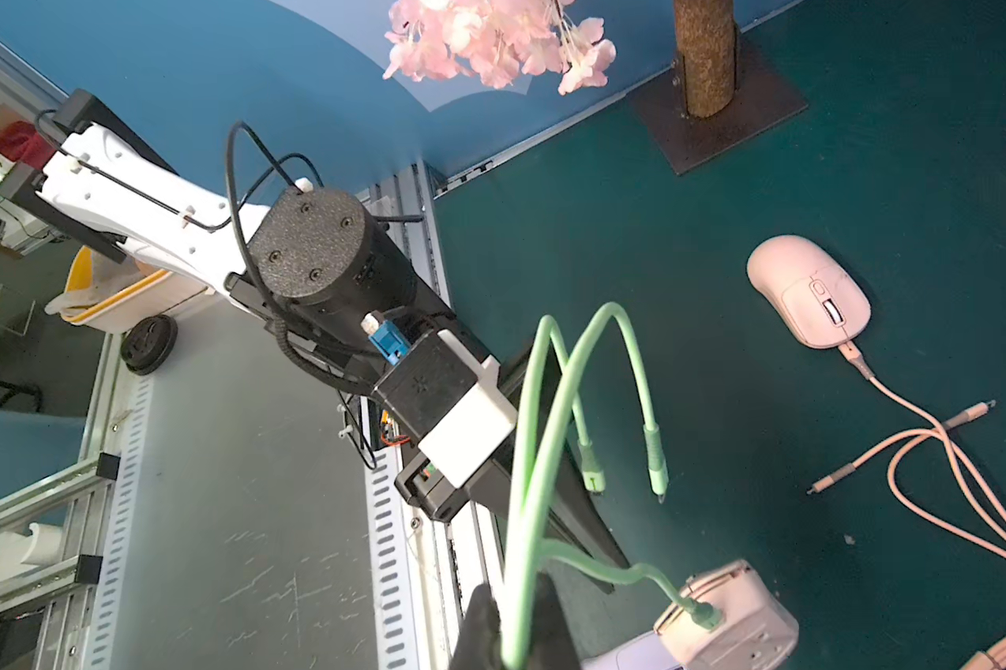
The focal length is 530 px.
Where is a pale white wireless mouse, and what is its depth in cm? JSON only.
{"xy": [820, 301], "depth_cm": 43.6}
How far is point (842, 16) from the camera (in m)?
0.59
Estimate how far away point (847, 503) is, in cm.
39.6
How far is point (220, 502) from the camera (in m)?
0.63
